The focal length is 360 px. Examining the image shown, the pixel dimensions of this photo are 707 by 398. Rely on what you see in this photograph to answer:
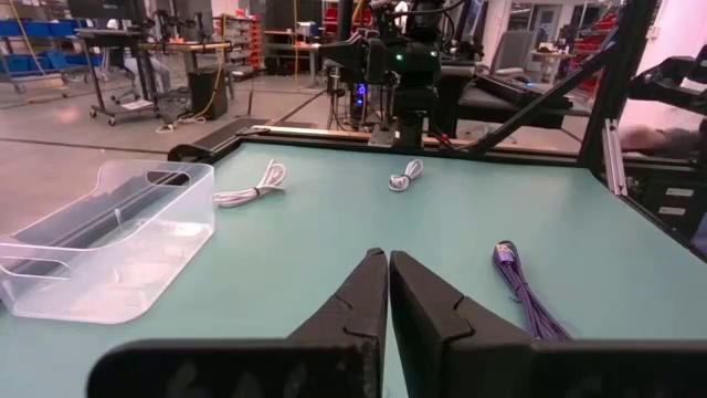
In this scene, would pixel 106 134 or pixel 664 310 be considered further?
pixel 106 134

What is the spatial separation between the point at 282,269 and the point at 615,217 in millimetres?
389

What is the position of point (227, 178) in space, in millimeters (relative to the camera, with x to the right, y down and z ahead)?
(-182, -33, 501)

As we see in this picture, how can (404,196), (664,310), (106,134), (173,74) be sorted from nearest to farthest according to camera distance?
(664,310), (404,196), (106,134), (173,74)

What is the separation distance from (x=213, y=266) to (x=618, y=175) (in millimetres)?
557

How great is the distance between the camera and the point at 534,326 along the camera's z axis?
273 millimetres

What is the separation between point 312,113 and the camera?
10.608 feet

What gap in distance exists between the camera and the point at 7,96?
3902mm

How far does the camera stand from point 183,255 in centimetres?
34.3

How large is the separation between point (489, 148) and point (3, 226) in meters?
2.390

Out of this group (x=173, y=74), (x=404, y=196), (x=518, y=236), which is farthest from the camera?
(x=173, y=74)

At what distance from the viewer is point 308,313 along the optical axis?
0.943 ft

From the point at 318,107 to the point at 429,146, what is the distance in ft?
9.516

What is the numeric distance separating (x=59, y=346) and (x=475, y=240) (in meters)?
0.367

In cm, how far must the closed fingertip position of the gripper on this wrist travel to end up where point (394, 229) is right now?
28.8

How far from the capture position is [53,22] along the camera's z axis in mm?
3561

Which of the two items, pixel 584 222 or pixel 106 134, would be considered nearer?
pixel 584 222

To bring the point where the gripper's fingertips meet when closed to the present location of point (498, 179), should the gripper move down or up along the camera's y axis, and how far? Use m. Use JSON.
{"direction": "up", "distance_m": 0.051}

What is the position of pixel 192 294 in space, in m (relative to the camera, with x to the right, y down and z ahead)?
(-0.139, 0.078, 0.302)

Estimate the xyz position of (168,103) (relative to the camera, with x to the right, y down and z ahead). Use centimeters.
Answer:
(-188.3, -99.0, 355.3)

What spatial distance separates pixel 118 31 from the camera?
10.680 feet

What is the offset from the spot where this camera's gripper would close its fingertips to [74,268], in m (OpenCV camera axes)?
(-0.222, 0.030, 0.156)

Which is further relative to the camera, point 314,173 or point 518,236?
point 314,173

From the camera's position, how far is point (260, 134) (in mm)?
656

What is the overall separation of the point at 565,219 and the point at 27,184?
115.78 inches

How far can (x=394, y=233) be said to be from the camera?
387 millimetres

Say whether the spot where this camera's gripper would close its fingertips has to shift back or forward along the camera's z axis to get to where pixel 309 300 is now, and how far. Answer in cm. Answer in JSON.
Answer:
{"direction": "forward", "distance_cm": 18.9}
